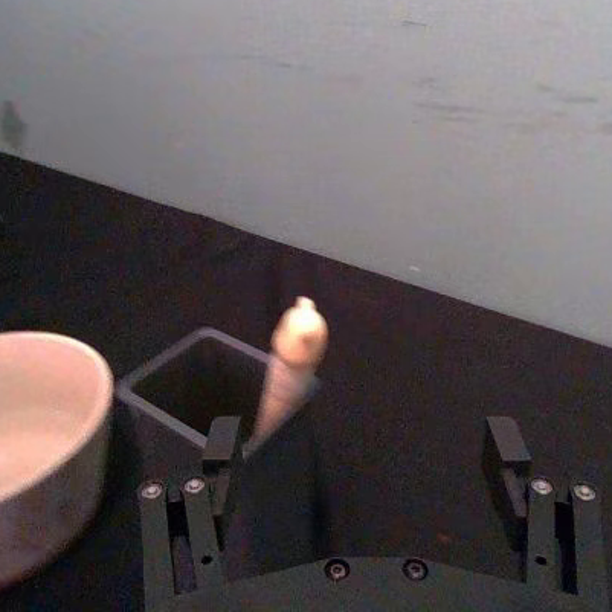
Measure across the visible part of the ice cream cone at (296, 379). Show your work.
True size ≈ 1.8 cm
Endpoints: (266, 374), (314, 383)
Apparent size = √((314 - 266)² + (383 - 374)²) = 49 px
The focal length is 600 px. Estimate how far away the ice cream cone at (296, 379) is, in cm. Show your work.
Distance = focal length · true size / apparent size = 600 · 1.8 / 49 = 22.0 cm
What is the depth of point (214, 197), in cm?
65.0
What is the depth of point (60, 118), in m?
0.755
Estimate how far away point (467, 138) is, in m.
0.460
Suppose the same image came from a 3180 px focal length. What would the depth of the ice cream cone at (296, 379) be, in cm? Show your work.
Distance = focal length · true size / apparent size = 3180 · 1.8 / 49 = 116.8 cm
